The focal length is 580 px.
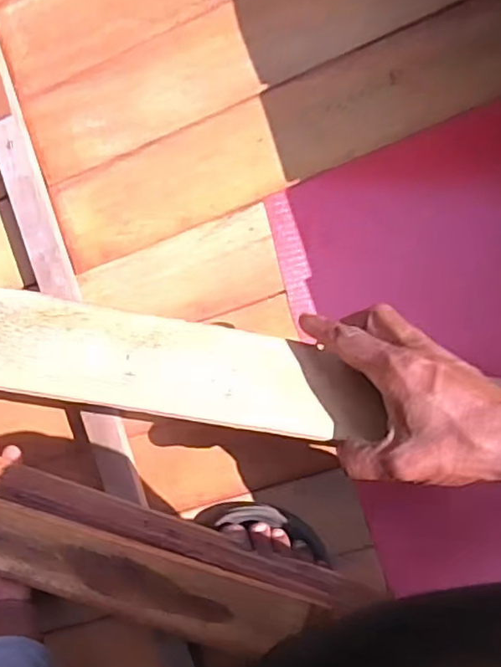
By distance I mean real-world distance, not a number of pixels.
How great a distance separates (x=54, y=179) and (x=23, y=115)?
64 millimetres

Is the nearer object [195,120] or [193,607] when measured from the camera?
[193,607]

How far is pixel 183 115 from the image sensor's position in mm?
588

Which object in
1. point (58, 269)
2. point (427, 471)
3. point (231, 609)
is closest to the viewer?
point (427, 471)

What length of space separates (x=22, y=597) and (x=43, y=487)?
0.116 metres

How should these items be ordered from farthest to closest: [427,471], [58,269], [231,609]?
[58,269] → [231,609] → [427,471]

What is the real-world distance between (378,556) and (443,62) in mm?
428

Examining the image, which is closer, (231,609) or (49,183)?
(231,609)

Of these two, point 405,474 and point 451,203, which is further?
point 451,203

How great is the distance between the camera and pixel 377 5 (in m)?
0.609

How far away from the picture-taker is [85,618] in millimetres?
509

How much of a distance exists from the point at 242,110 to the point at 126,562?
40.8 centimetres

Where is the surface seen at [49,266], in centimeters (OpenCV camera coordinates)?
(-18.7, -5.6, 53.9)

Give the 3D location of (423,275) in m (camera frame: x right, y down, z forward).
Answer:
(0.142, -0.037, 0.579)

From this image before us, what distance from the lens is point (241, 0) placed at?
23.77 inches

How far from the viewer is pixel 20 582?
448 mm

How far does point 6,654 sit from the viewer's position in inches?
15.58

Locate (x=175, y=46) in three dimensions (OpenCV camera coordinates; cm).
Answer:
(-7.7, -23.8, 59.9)

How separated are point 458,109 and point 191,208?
236 mm

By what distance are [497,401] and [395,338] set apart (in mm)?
75

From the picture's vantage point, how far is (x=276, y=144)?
58.8 centimetres

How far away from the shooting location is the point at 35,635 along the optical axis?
0.459 m

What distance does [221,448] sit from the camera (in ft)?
1.803
